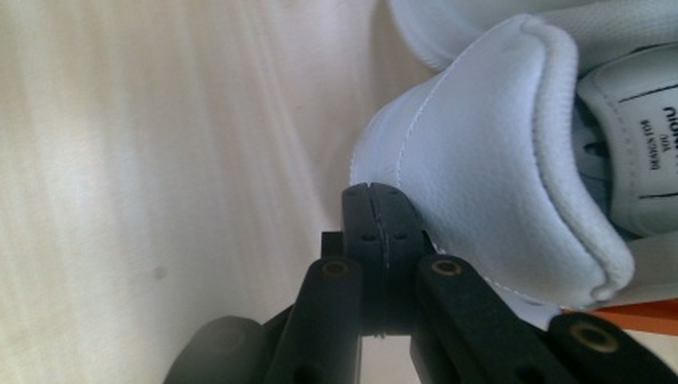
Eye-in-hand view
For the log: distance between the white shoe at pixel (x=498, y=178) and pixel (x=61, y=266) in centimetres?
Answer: 19.3cm
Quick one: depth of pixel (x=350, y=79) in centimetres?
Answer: 18.1cm
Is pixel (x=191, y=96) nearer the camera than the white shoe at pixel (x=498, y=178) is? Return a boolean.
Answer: false
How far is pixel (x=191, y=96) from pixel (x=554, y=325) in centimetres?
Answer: 17.4cm
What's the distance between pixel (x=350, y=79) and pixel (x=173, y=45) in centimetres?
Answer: 9.1cm
